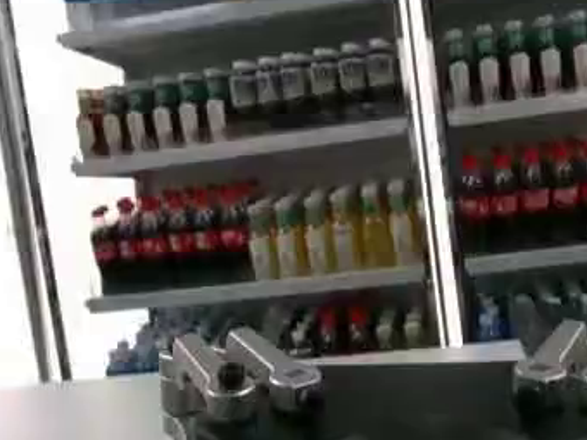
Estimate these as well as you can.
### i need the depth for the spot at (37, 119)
233.0 cm

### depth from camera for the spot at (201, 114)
150.8 cm

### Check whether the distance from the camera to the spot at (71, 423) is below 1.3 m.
Yes

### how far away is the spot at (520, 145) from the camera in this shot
142.9 cm

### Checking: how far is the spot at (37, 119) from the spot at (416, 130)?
167.8 cm

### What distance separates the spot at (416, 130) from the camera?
119.8 cm

